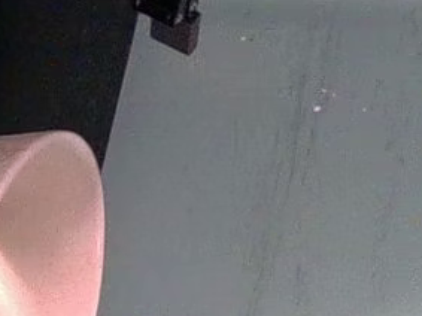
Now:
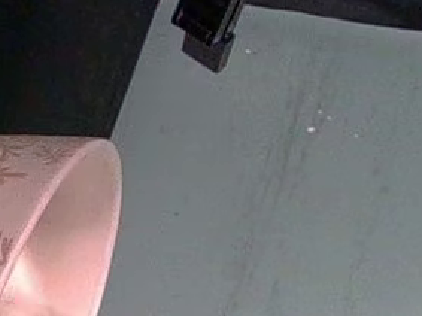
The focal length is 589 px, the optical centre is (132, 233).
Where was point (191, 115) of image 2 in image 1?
[194, 110]
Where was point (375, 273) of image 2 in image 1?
[399, 247]
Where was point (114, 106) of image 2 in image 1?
[107, 109]
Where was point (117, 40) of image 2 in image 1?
[100, 41]
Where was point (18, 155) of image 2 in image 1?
out of view
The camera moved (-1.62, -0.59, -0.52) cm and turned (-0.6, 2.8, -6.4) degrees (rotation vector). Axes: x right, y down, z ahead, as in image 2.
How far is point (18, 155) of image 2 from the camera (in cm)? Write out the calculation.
Match in image 1: out of view, so can't triangulate
Estimated depth ≈ 15.6 cm
